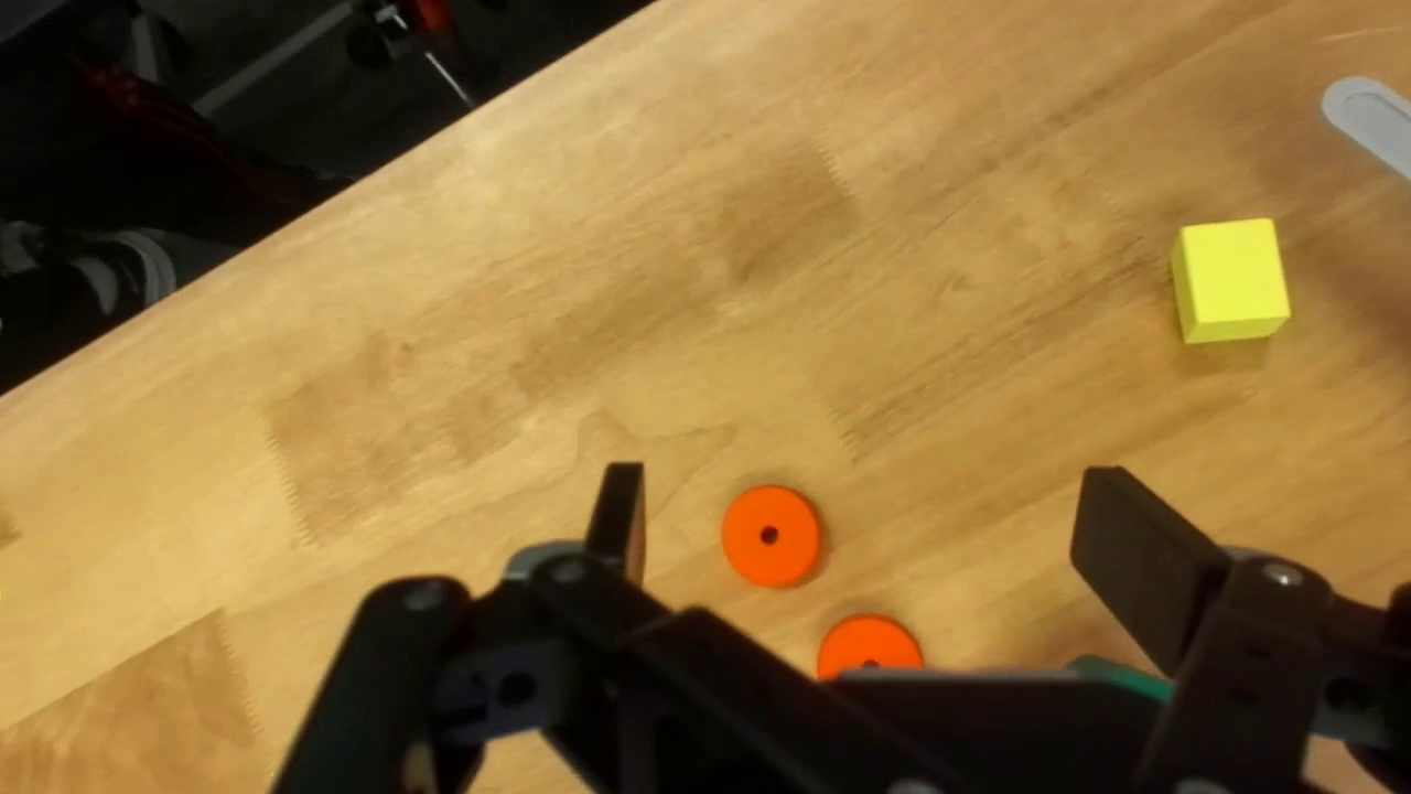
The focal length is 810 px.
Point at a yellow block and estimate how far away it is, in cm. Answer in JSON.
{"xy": [1227, 268], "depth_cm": 26.9}
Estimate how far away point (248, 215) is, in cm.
91.8
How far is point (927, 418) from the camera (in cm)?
30.6
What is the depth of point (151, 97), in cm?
77.8
